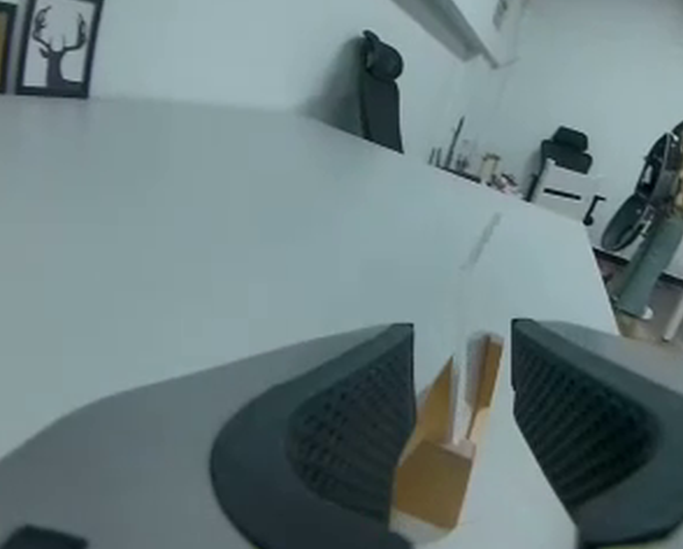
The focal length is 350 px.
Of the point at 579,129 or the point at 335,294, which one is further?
the point at 579,129

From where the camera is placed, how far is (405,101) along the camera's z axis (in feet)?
5.654

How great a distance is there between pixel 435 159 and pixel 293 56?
5.924 feet

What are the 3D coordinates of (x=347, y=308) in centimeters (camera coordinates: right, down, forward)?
(0.5, 3.0, 33.0)

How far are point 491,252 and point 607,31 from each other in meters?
3.123

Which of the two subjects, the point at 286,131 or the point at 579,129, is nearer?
the point at 286,131

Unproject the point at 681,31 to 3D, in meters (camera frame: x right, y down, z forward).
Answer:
(2.779, -1.933, 1.504)

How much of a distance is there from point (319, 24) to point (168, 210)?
0.953 metres

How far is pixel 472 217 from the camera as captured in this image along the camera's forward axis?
2.092 ft

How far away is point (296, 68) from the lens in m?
1.040

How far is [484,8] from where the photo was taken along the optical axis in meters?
1.620

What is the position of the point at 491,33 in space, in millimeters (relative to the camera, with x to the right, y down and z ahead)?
(973, -1682, 1911)

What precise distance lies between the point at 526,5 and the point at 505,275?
10.607 feet

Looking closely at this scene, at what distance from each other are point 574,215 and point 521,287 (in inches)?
49.85

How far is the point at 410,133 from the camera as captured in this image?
1.976m

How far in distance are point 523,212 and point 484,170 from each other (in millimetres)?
1810

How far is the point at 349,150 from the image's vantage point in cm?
88.2

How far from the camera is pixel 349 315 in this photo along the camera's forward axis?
0.320 meters

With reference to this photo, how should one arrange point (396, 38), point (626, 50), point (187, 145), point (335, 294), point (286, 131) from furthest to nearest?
1. point (626, 50)
2. point (396, 38)
3. point (286, 131)
4. point (187, 145)
5. point (335, 294)

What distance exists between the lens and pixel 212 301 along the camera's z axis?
0.294 meters

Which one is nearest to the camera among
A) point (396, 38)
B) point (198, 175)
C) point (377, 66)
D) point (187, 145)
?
point (198, 175)

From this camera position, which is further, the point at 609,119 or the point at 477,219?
the point at 609,119

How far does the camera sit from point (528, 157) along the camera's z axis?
2705 mm
